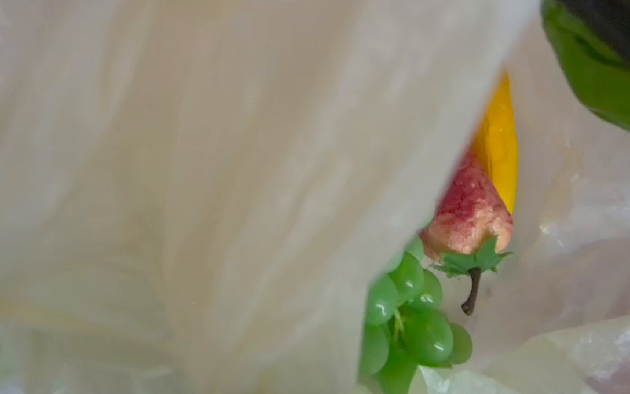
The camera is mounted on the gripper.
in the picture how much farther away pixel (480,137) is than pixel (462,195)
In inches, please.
1.4 inches
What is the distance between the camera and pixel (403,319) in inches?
7.1 inches
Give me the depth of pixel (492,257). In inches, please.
7.6 inches
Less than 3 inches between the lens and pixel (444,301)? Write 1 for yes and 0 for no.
0
